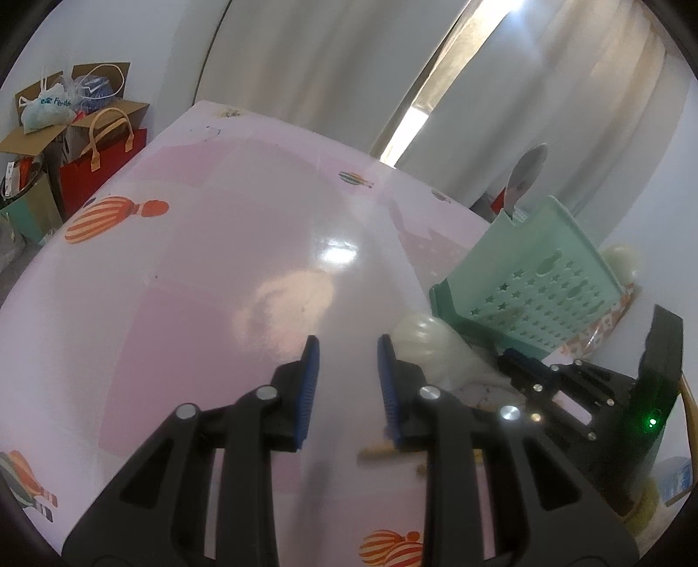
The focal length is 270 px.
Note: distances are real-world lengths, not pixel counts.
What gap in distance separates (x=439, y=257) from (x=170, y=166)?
0.305 m

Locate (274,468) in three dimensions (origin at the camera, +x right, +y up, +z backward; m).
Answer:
(-0.035, -0.088, -0.096)

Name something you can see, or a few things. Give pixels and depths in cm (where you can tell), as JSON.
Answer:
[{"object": "red bag", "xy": [104, 162]}, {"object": "pink balloon-print table", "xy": [218, 244], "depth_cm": 16.7}, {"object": "metal spoon", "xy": [525, 175], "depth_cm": 15.1}]

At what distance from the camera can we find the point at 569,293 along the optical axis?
17.7 centimetres

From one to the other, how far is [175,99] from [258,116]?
68.9cm

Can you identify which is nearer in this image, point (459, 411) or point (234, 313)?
point (459, 411)

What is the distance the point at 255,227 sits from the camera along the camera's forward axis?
19.5 centimetres

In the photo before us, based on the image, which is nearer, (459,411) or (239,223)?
(459,411)

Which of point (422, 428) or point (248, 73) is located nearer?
point (422, 428)

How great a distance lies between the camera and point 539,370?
156 mm

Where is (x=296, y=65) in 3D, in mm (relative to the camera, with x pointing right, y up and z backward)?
(-207, 812, -771)

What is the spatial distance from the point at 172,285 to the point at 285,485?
12.3 cm

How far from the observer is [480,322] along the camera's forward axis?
20.8 cm

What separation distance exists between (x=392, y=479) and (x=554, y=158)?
1.586 metres

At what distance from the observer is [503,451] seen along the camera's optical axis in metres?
0.054

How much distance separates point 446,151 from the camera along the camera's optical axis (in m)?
1.019

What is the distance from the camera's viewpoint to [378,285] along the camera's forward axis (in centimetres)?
21.7

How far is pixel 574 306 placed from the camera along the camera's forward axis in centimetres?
18.7
